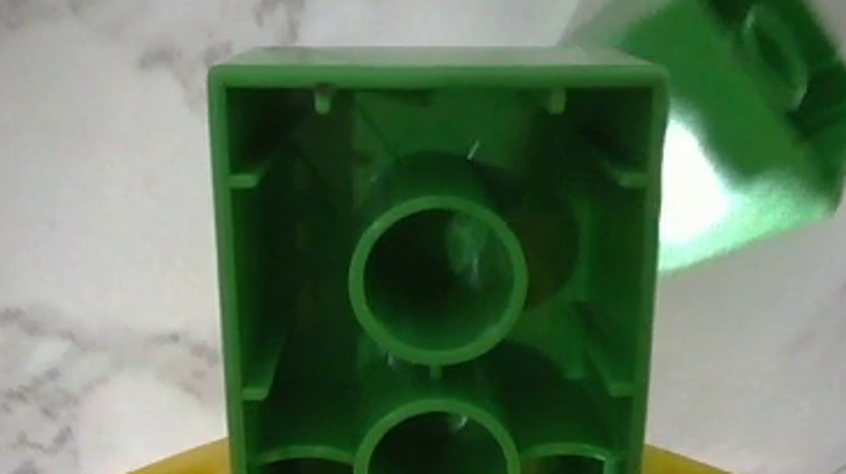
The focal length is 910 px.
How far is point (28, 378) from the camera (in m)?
0.13
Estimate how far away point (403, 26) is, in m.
0.13
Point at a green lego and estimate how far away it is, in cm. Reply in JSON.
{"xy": [396, 149], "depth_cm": 7.8}
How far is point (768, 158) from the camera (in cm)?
10.4
